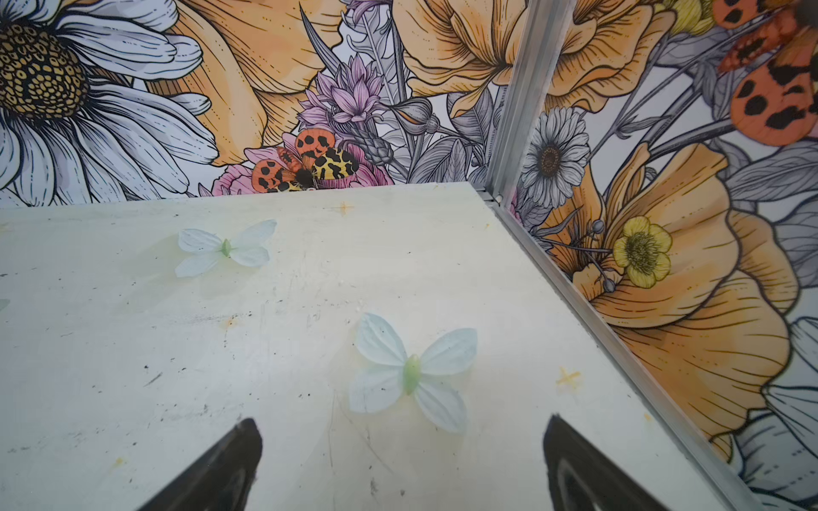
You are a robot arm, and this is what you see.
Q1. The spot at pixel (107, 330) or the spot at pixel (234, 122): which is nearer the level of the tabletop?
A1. spot at pixel (107, 330)

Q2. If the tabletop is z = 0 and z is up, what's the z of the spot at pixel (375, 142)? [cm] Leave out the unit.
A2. 5.0

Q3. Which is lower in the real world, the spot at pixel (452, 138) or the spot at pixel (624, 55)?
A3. spot at pixel (452, 138)

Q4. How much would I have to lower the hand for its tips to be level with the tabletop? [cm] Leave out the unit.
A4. 10.3

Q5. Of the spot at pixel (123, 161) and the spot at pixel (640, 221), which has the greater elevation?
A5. spot at pixel (640, 221)

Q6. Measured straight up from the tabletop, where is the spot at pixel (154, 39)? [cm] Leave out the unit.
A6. 15.5

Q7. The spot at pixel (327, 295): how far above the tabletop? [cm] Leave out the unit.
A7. 0.0

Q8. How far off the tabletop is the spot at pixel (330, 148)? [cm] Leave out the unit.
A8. 4.3

